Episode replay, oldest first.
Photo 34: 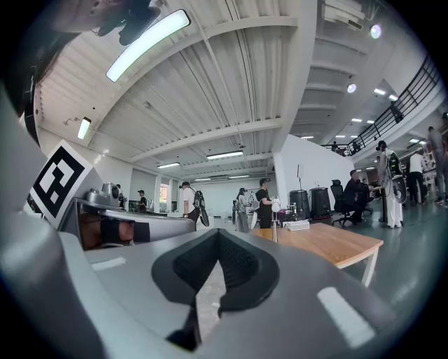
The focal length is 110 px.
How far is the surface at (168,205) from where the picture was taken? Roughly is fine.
5.4 m, roughly.
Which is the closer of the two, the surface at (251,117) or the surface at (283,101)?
I'd say the surface at (283,101).
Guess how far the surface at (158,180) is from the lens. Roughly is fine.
It's 5.2 m away.
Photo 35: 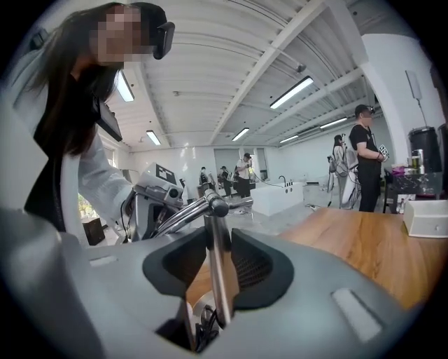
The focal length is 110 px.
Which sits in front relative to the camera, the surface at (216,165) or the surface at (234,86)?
Looks like the surface at (234,86).
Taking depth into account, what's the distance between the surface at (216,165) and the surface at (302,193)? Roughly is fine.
Approximately 4.1 m.
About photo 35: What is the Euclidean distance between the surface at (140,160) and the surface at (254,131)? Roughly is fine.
Approximately 5.9 m.
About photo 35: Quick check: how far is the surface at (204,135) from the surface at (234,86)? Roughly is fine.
They're about 2.9 m apart.
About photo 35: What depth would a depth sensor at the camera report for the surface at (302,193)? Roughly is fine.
Approximately 2.8 m.
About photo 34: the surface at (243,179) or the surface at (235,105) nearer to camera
Pretty sure it's the surface at (235,105).
